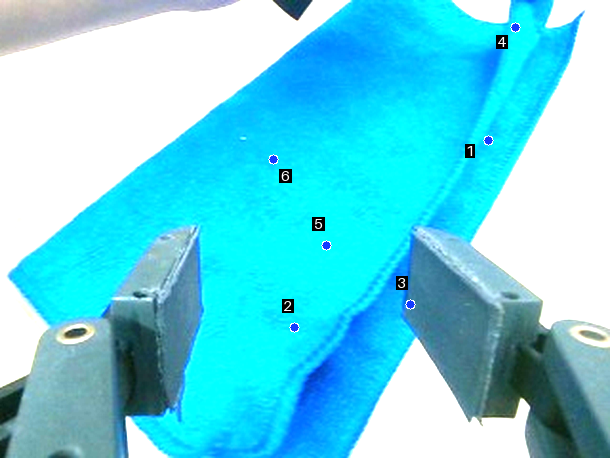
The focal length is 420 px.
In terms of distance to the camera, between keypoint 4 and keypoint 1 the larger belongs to keypoint 4.
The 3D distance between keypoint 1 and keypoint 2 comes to 14 cm.
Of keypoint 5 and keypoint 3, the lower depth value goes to keypoint 3.
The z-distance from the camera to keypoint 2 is 16 cm.
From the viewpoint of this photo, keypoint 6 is 22 cm away.
